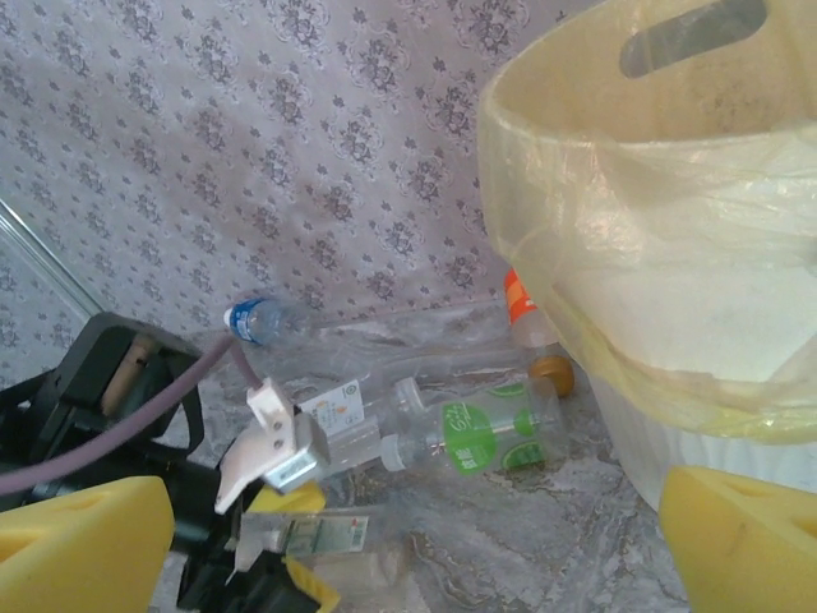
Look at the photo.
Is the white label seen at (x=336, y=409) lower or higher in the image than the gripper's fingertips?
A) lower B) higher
B
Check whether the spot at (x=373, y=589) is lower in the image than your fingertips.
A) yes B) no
A
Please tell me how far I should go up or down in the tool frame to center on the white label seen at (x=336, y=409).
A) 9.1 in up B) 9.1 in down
B
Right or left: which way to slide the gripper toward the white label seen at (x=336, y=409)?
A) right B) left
B
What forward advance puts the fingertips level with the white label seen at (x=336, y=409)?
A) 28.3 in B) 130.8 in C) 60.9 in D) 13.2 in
D
